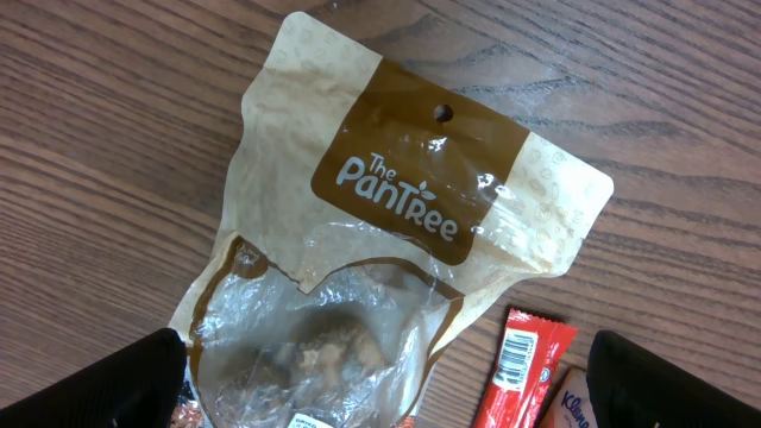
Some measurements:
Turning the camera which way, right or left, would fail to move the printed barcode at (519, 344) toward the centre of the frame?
left
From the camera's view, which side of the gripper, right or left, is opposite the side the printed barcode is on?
left
